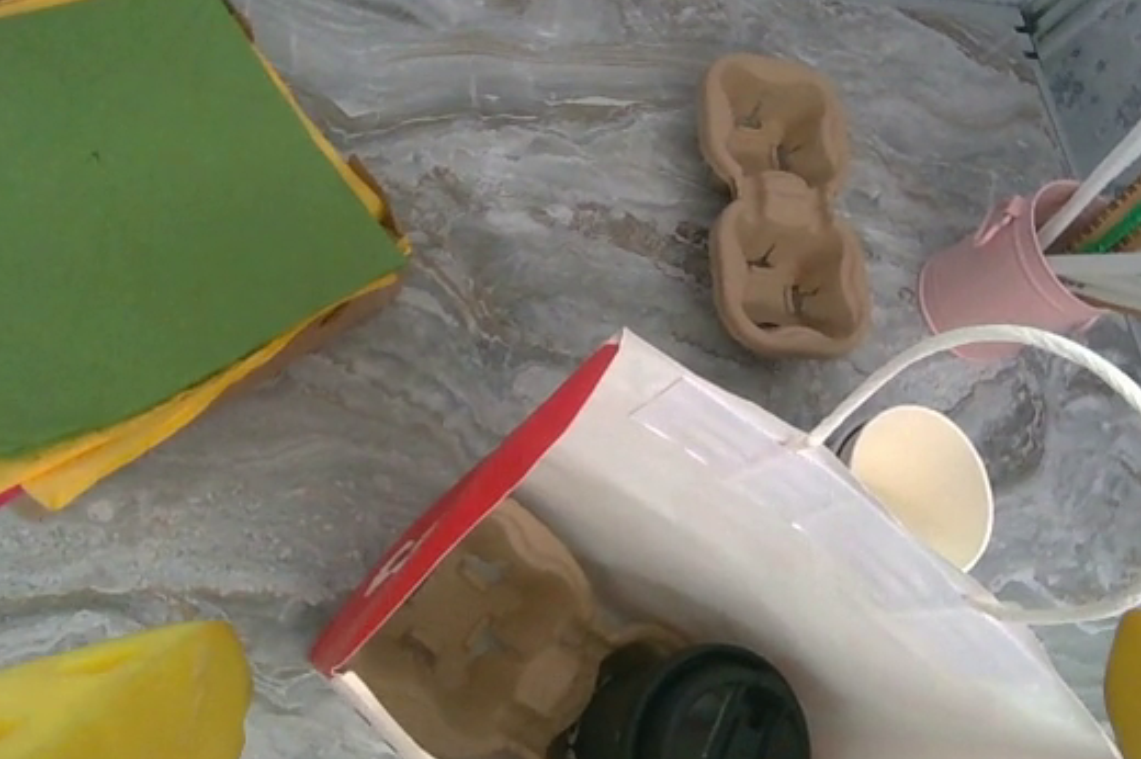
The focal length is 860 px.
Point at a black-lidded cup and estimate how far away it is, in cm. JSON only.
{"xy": [685, 746], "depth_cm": 33.9}
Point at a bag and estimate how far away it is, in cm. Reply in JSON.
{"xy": [709, 516], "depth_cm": 32.5}
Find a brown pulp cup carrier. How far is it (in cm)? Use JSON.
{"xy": [788, 264], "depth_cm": 58.6}
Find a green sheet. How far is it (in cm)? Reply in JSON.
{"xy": [150, 218], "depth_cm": 39.1}
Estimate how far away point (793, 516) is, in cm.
28.9
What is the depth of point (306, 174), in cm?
42.8
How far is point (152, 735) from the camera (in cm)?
7.8
